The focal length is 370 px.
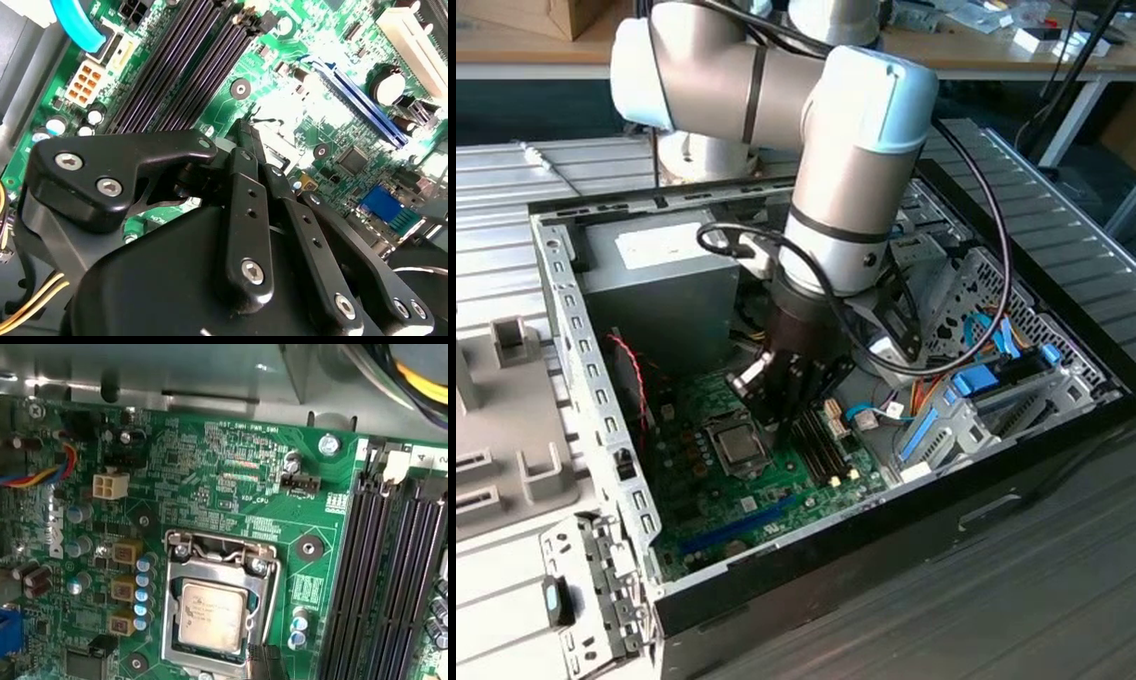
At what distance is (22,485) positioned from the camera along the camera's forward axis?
172 mm

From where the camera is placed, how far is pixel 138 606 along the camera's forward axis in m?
0.171

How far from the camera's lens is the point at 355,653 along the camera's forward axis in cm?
15.4

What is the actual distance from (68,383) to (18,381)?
0.087 feet

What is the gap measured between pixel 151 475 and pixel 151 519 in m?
0.020

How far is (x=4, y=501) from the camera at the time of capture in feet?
0.612

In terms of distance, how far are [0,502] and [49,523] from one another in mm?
27

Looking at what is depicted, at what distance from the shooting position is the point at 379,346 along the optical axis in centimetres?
11.9

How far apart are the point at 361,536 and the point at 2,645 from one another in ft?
0.599

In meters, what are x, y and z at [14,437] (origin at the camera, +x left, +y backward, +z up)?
(0.094, -0.168, 0.033)

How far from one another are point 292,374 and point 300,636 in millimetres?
117

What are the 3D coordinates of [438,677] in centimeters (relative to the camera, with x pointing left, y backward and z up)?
(-9.1, -14.9, -7.1)

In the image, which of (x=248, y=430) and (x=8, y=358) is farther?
(x=248, y=430)

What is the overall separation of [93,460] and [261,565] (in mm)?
90

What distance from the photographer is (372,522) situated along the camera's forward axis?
0.465 feet

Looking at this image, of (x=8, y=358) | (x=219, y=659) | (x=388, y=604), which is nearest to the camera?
(x=8, y=358)

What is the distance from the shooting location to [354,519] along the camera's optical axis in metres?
0.143

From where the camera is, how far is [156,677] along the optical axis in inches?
7.32

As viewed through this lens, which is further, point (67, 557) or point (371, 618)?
point (67, 557)

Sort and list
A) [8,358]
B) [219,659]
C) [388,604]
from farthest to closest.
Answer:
[219,659] > [388,604] > [8,358]

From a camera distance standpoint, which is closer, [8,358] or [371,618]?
[8,358]

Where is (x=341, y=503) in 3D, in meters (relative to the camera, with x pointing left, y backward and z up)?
(-0.048, -0.149, 0.004)

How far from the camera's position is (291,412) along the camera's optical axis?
0.507 feet
